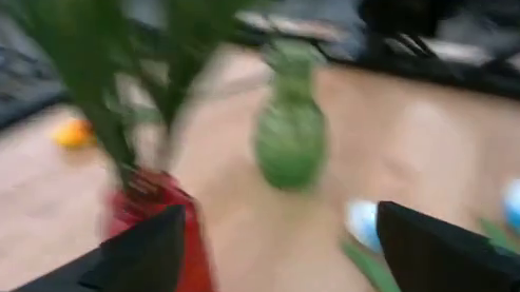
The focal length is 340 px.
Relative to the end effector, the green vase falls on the right.
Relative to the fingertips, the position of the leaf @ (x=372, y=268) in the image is lower.
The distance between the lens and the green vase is 31.6 cm.
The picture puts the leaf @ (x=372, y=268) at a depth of 27.5 cm.
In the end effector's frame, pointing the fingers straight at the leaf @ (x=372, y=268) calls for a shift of 9.1 cm right and 12.0 cm down.
